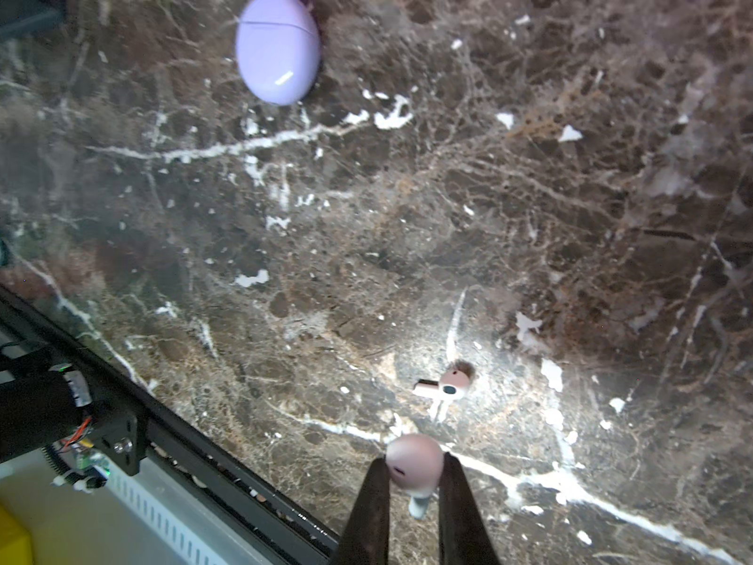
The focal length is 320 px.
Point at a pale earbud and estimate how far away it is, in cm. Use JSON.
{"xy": [412, 467], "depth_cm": 8.4}
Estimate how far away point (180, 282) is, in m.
0.25
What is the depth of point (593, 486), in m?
0.15
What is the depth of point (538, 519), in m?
0.16
